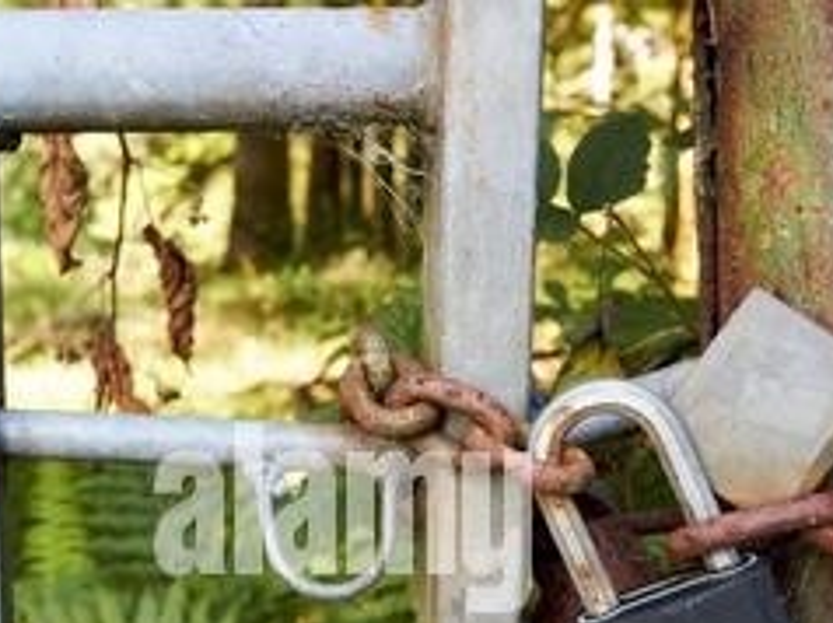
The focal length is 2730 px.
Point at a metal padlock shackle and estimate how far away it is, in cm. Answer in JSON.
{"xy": [663, 446], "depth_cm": 75.9}
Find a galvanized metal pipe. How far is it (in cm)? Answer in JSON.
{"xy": [204, 432], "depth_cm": 74.9}
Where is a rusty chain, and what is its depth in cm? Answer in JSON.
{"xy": [817, 523], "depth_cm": 75.6}
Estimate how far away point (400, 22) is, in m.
0.734
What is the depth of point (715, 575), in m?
0.759
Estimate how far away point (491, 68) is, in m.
0.723
